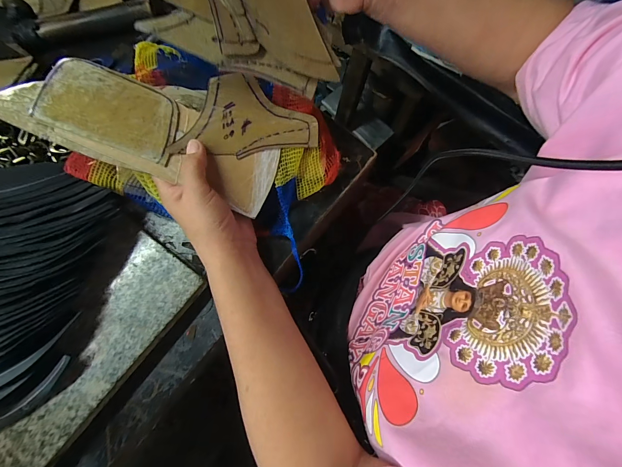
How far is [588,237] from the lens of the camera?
0.178 m

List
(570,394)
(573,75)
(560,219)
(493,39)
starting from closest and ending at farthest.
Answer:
1. (570,394)
2. (560,219)
3. (573,75)
4. (493,39)

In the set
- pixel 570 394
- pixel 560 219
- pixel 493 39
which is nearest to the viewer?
pixel 570 394

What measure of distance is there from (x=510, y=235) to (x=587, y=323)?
0.087 m

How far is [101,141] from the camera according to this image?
0.247 meters

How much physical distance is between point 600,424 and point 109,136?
0.375 metres

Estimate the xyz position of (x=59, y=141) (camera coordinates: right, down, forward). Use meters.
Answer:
(-0.218, -0.080, 0.244)

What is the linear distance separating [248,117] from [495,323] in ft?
0.900

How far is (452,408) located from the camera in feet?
0.624

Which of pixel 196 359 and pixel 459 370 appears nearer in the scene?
pixel 459 370

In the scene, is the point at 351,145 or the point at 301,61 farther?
the point at 351,145

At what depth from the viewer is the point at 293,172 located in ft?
0.963

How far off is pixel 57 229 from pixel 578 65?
458 millimetres

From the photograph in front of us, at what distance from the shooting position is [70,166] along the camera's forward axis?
28.1cm

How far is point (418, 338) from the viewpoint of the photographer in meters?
0.258

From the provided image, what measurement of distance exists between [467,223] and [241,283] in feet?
0.725

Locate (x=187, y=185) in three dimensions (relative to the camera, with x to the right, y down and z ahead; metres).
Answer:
(-0.106, -0.041, 0.241)

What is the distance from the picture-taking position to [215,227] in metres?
0.246

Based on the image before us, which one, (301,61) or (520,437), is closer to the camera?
(520,437)

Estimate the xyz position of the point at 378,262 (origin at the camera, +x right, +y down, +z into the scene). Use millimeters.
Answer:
(89, 38, 370)

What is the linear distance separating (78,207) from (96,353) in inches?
5.28

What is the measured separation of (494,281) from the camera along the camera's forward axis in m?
0.218

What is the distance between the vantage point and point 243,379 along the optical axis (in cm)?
23.1
